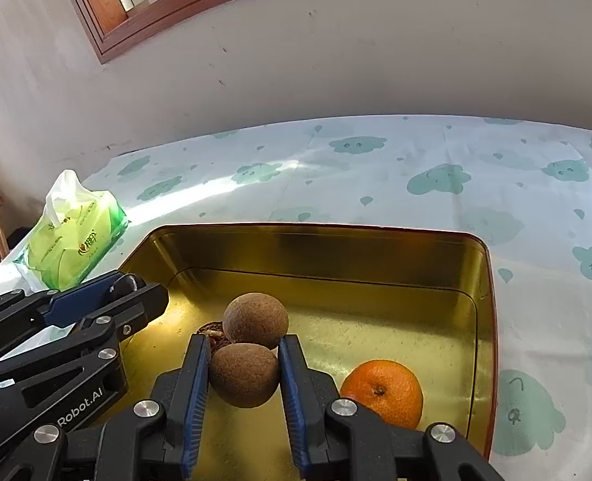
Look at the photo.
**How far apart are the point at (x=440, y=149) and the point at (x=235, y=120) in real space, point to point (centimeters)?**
Approximately 46.5 centimeters

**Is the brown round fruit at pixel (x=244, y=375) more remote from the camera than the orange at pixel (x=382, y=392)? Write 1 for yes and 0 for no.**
0

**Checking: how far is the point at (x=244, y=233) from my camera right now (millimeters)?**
Approximately 224 millimeters

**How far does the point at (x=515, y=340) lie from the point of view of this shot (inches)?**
Approximately 6.2 inches

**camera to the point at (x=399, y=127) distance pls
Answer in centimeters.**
Approximately 38.6 centimeters

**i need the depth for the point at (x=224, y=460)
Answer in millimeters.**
Approximately 146 millimeters

